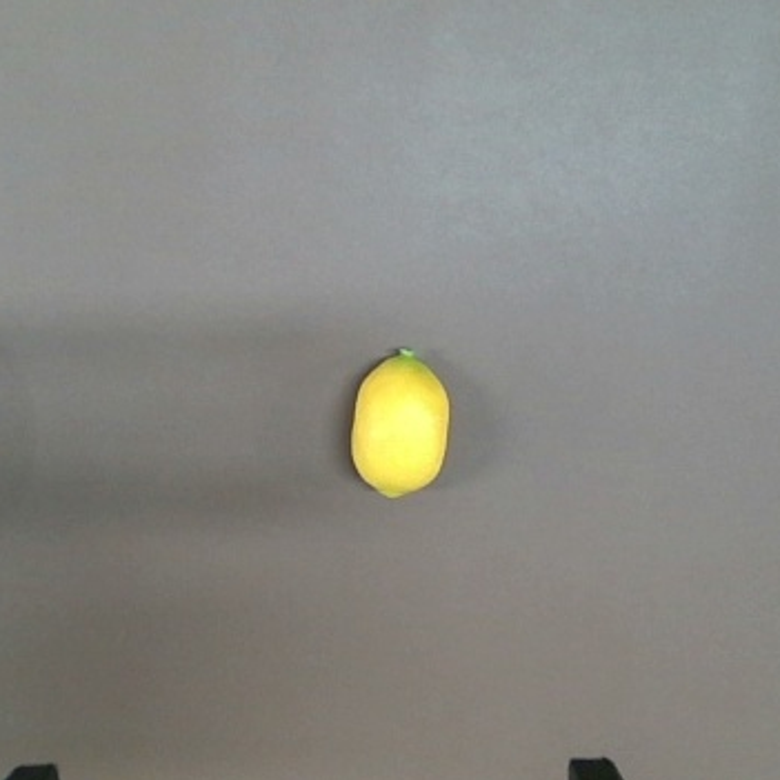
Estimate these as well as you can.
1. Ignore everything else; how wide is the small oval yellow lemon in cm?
That'd be about 5.7 centimeters.
